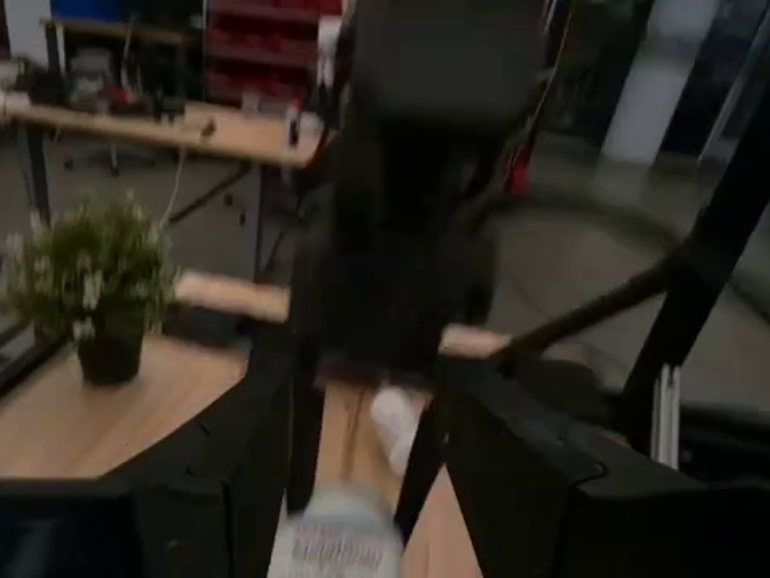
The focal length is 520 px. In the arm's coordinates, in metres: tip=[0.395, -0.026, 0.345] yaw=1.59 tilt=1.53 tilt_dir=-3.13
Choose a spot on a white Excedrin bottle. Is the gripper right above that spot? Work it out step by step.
White Excedrin bottle: at (339, 543)
Spot straight below the gripper: below the image
Error right in the image ≈ 0.011 m
Error up in the image ≈ 0.060 m
Image right, in the arm's axes = (cos(yaw), sin(yaw)) = (cos(1.59), sin(1.59)) = (-0.019, 1.000)
Image up, in the arm's axes = (-sin(yaw), cos(yaw)) = (-1.000, -0.019)
Move = error right × image right + error up × image up = 0.011 × (-0.019, 1.000) + 0.060 × (-1.000, -0.019) = (-0.060, 0.010) m
New position = tip + move = (0.395, -0.026) + (-0.060, 0.010) = (0.335, -0.016) m
Length of the move = √((-0.060)² + 0.010²) = 0.061 m
Lined up (within 0.02 m)? 0.061 ≥ 0.02, so no
